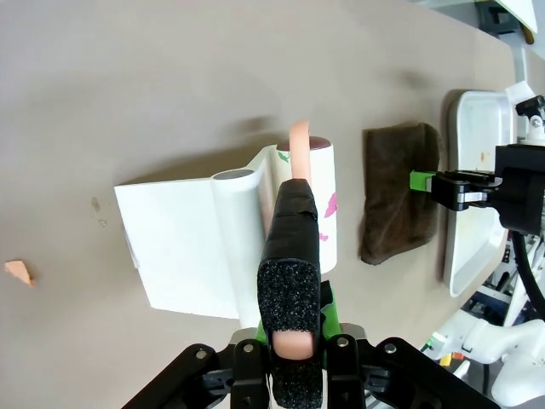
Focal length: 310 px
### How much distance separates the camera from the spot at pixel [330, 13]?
258 millimeters

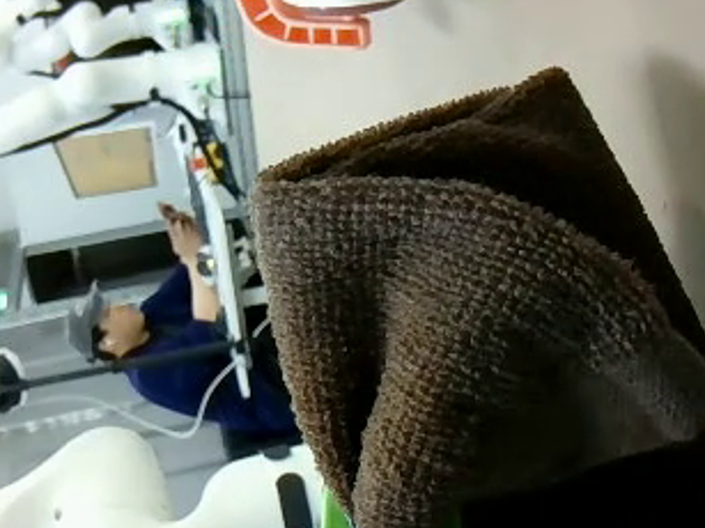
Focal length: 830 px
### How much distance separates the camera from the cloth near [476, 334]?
120 millimeters

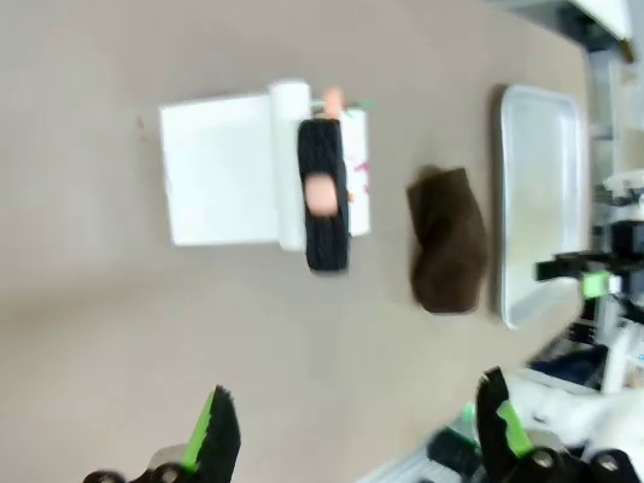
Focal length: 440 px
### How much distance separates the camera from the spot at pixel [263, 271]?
371 millimeters

